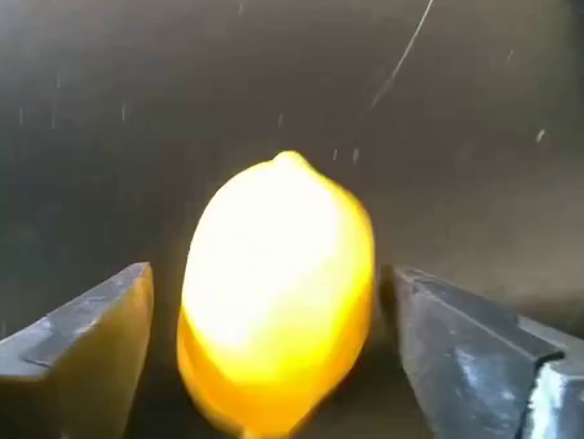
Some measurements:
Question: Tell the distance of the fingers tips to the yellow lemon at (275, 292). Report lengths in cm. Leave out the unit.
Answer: 1.3

